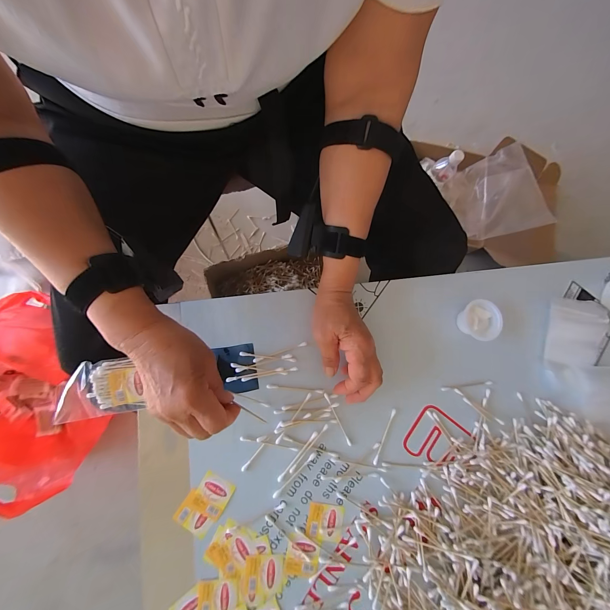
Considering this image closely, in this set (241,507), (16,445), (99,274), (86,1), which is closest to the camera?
(86,1)

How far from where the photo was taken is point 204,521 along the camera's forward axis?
310 mm

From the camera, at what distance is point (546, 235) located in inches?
37.85

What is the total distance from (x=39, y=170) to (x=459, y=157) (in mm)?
831

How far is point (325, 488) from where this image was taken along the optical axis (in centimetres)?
32.9

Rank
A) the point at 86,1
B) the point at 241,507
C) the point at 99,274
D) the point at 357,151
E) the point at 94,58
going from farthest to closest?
the point at 241,507
the point at 357,151
the point at 99,274
the point at 94,58
the point at 86,1

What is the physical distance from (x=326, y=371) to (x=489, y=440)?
233mm

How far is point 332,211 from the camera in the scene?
0.299 meters

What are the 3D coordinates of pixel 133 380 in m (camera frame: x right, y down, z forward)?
(-0.205, 0.090, 0.314)

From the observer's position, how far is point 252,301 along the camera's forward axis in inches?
14.46

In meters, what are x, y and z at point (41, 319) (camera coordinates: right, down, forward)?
(-0.591, 0.032, 0.589)

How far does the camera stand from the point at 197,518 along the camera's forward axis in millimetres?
310

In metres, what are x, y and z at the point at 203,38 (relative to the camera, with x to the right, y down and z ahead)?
(-0.061, -0.160, 0.158)

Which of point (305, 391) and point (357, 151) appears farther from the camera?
point (305, 391)

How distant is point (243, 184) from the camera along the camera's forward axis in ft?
1.351

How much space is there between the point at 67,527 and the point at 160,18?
3.288 ft

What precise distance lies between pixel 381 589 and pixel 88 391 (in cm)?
40.9

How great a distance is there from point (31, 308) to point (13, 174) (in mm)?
546

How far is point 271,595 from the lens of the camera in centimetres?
30.6

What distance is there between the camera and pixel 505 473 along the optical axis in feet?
1.099

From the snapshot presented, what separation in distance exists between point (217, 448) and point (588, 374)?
1.655ft

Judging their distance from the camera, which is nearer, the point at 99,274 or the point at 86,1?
the point at 86,1

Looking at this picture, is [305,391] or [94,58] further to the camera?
[305,391]
